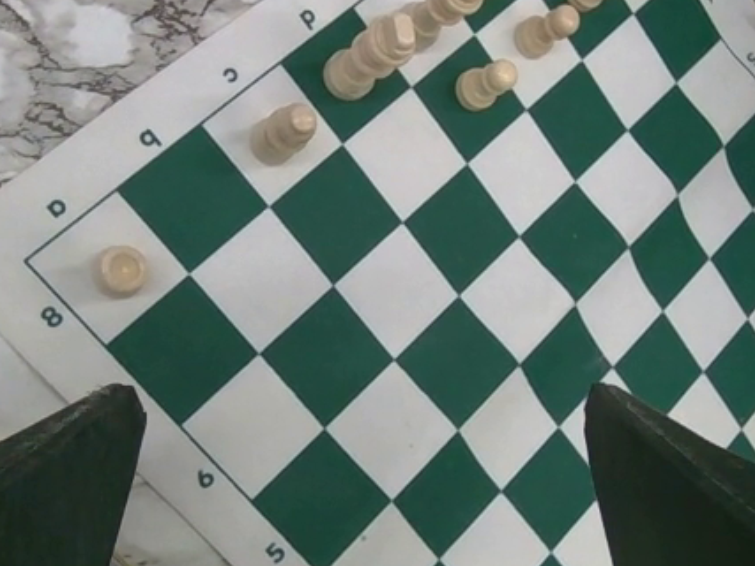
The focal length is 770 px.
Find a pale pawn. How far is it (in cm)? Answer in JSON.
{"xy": [543, 29], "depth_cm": 30.3}
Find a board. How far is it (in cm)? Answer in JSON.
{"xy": [602, 232], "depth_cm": 33.0}
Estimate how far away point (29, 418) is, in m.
0.244
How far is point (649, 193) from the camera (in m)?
0.341
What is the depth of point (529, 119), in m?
0.317
